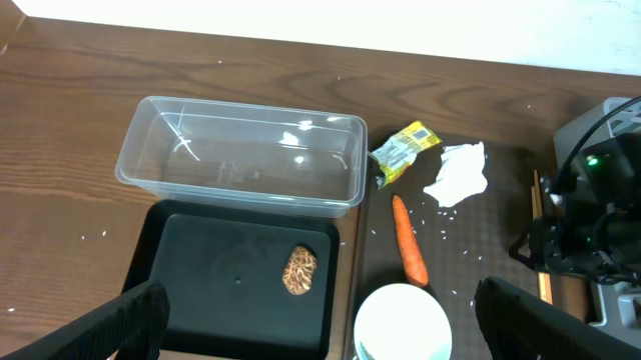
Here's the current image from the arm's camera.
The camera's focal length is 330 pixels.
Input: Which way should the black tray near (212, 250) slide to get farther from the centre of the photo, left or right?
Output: left
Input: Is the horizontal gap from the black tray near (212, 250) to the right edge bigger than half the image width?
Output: yes
